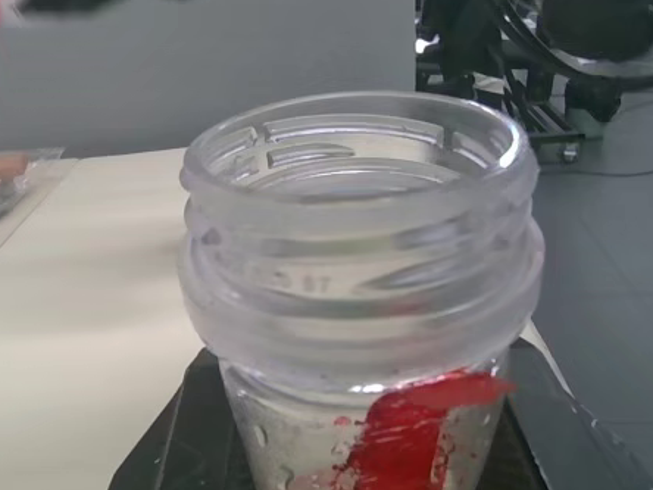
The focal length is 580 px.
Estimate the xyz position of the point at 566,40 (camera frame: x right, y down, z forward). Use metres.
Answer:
(0.118, -0.100, 0.298)

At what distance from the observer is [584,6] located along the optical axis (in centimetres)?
28.5

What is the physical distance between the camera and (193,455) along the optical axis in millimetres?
59

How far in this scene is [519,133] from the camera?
0.219 feet

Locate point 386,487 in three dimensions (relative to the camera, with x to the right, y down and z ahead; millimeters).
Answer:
(6, 26, 60)

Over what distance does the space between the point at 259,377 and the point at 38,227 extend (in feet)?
1.646

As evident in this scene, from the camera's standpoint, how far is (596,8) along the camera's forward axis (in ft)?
0.932

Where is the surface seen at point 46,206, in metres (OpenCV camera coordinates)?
(-0.263, -0.036, 0.533)

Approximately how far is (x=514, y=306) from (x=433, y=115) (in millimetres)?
27

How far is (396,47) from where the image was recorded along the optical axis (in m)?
0.626

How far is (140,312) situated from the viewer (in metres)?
0.373

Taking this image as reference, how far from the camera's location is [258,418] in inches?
2.41

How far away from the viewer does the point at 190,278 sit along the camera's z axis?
60mm

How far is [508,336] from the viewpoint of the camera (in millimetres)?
61
